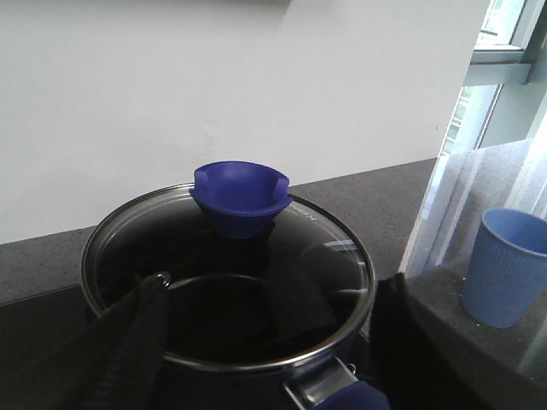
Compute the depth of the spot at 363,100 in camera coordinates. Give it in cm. Close to 63.6 centimeters.
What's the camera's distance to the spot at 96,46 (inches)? That's 16.0 inches.
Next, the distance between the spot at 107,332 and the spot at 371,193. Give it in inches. About 23.5 inches apart.
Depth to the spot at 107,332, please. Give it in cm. Looks like 8.2 centimeters.
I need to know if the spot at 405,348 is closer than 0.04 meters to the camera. No
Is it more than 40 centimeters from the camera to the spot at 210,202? No
